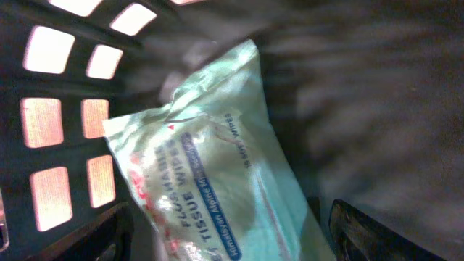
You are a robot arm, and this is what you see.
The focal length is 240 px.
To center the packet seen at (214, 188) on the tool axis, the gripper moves 5 millimetres to the left and 17 millimetres up.
